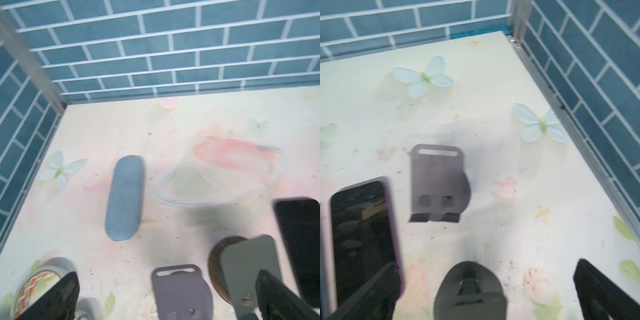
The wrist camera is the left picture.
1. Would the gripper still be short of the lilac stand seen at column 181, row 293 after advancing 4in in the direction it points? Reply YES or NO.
NO
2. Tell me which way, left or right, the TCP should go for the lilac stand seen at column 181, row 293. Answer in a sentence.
In this image, the lilac stand seen at column 181, row 293 sits on the gripper's right.
